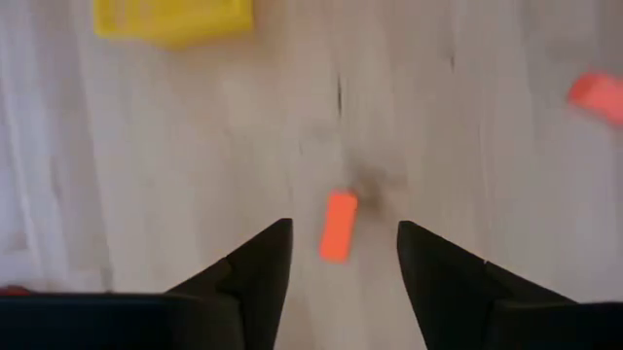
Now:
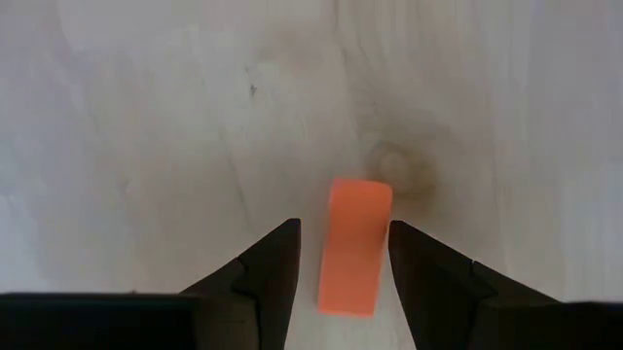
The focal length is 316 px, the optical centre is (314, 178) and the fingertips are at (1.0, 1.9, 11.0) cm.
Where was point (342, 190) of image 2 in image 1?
[336, 201]
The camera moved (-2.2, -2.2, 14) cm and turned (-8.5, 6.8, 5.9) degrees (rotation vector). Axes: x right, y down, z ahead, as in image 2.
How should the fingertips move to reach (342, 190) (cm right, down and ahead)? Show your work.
Same point in image 1: (336, 201)
Lens distortion: small
Corrected for the turn = (336, 201) rotated by (8.5, -6.8, -5.9) degrees = (298, 154)
Shift in x = 298 − 342 = -44 px
Pixels from centre = 298 − 314 = -16 px
Depth = (focal length × move right − pixels from centre × move ahead) / shift = (316 × (-2.2) − (-16) × 14) / (-44) = (-695.2 − (-224)) / (-44) = -471.2 / (-44) = 10.7 cm
Right of the camera = (x − centre x) × depth / focal length = (342 − 314) × 10.7 / 316 = 0.9 cm
Down from the camera = (y − centre y) × depth / focal length = (190 − 178) × 10.7 / 316 = 0.4 cm
From the fingertips = (right, down, depth) − fingertips = (0.9, 0.4, 10.7) − (1.0, 1.9, 11.0) = (-0.1, -1.5, -0.3) cm
Between the fingers? maybe
